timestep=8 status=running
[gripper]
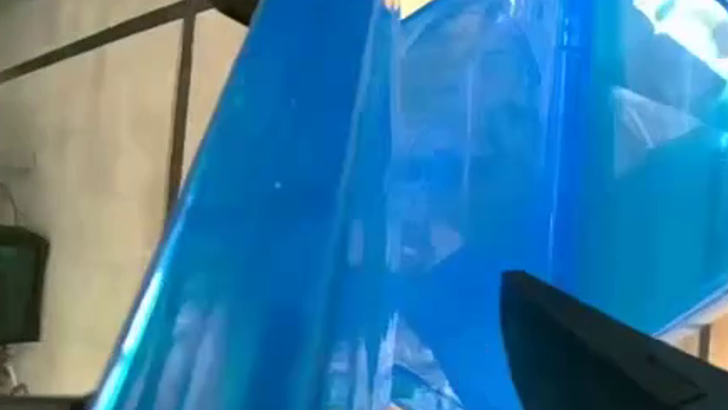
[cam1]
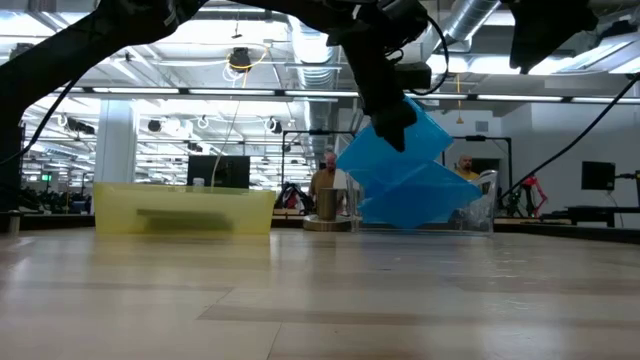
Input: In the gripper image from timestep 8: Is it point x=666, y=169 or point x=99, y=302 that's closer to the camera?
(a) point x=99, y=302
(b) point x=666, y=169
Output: b
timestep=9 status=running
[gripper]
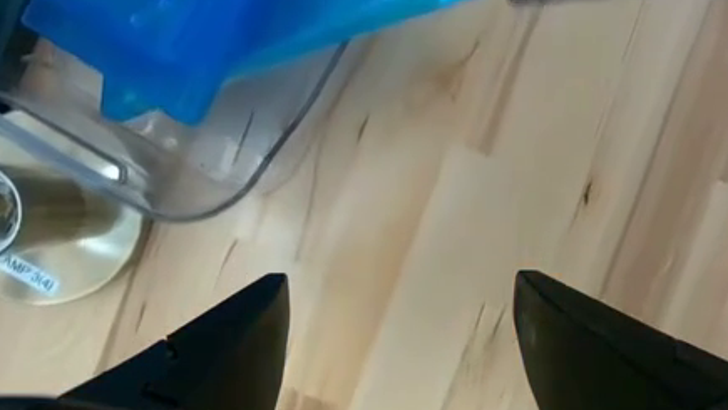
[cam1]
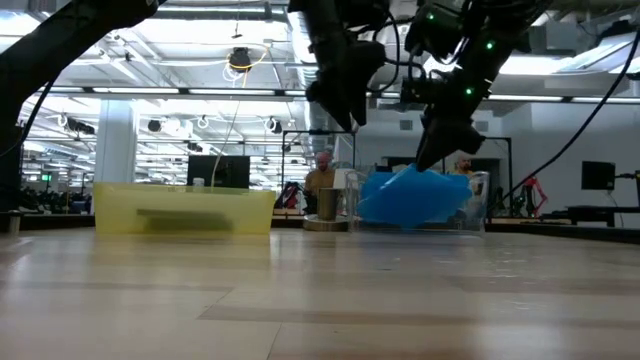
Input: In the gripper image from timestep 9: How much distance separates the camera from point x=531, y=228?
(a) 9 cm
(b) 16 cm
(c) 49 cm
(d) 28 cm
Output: d
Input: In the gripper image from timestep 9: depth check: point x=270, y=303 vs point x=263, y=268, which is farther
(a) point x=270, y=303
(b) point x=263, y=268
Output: b
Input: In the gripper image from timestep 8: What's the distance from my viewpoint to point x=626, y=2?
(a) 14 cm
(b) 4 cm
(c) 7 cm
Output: a
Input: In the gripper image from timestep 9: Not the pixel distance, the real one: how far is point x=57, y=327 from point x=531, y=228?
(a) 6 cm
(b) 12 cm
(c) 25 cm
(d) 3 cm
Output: c
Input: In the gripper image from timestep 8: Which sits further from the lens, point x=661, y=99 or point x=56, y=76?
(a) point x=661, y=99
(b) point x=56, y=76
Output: b
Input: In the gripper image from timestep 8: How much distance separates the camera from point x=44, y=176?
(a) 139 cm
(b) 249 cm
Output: b
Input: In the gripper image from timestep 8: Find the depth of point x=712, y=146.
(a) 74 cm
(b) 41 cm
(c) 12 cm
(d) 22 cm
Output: c
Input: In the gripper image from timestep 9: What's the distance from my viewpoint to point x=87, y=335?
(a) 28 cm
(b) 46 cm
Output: a
